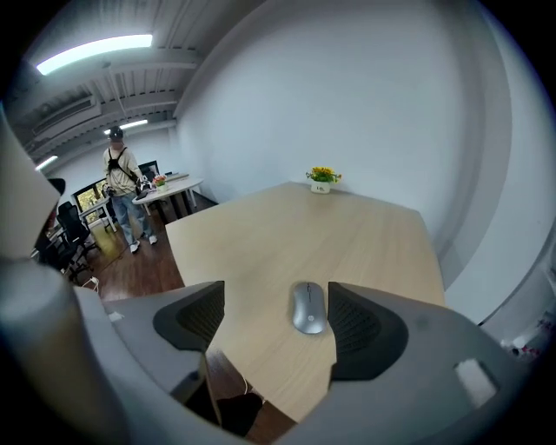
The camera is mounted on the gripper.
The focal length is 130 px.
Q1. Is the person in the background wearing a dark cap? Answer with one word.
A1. Yes

Q2. Say the depth of the point at (358, 182). [cm] Round it.
A2. 76

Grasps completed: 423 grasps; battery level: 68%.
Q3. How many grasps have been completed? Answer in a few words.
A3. 423 grasps

Q4. 40 cm: is the point at (273, 314) farther than that from the camera?
A4. No

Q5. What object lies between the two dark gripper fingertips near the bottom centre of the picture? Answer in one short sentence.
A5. It is a grey computer mouse.

Q6. what depth is the point at (222, 132) at
[cm] Round it.
A6. 151

Q7. Find which of the point at (228, 297) and the mouse at pixel (308, 307) lies farther from the camera.
A7. point at (228, 297)

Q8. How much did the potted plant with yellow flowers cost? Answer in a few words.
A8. Can't tell from the photo.

